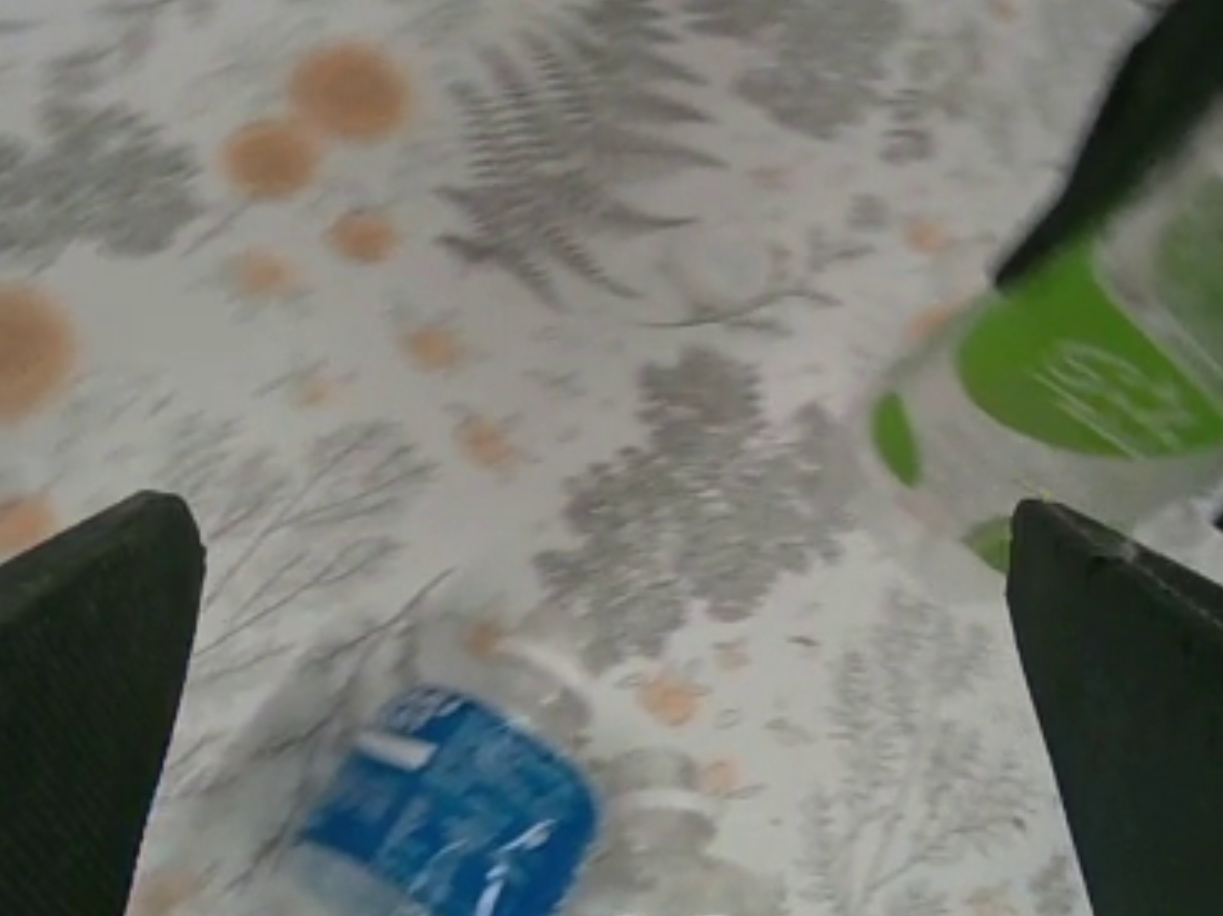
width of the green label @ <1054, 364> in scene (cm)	3.8
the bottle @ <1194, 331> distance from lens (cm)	23.0
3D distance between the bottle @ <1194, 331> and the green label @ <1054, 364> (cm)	2.6
